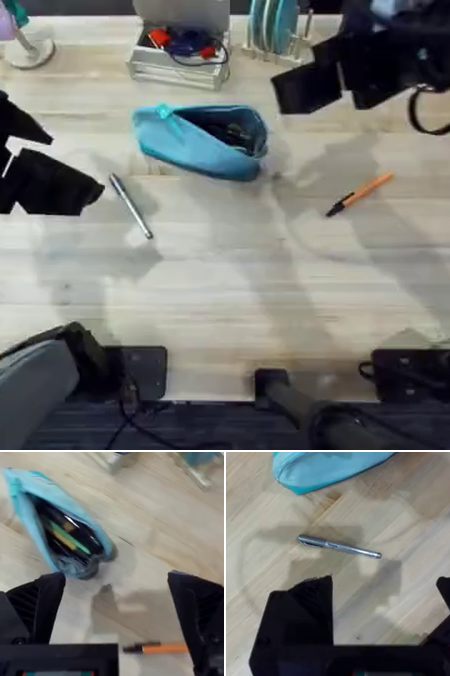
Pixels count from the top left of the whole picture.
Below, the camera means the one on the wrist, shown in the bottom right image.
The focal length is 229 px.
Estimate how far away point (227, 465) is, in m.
0.36
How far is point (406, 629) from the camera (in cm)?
41.1
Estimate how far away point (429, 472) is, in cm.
39.4
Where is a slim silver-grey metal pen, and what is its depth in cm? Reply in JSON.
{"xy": [339, 547], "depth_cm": 38.3}
